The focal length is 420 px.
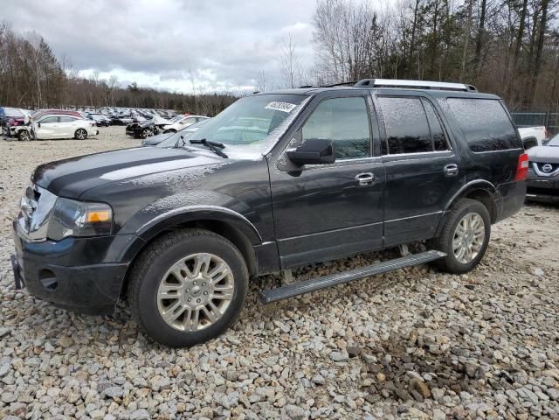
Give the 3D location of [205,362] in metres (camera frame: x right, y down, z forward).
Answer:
(-0.50, 1.04, 2.88)

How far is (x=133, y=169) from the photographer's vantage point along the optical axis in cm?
297

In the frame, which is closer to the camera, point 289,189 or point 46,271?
point 46,271

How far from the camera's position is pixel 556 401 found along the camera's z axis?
2.58 metres

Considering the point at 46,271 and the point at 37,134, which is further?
the point at 37,134

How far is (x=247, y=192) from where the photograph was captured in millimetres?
3061

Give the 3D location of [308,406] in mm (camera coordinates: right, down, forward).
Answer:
(174, 1165, 2506)

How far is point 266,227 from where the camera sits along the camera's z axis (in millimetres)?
3174

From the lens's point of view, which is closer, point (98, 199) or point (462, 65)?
point (98, 199)

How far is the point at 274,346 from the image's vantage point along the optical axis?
312cm

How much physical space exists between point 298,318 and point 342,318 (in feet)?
1.23

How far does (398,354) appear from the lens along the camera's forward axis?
9.98 feet

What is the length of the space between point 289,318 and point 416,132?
82.4 inches

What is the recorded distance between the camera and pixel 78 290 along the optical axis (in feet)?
8.74

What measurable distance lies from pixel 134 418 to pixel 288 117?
235 centimetres

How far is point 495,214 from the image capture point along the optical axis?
4.70m

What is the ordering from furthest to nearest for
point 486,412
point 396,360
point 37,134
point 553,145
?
1. point 37,134
2. point 553,145
3. point 396,360
4. point 486,412

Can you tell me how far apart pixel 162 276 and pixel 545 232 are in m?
5.76

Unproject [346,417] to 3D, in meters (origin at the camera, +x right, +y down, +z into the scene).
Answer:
(0.38, 1.19, 2.42)

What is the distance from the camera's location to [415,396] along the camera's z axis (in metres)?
2.59

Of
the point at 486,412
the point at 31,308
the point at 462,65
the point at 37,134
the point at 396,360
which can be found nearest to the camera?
the point at 486,412

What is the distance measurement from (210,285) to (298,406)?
39.2 inches

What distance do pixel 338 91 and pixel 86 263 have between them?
240 centimetres
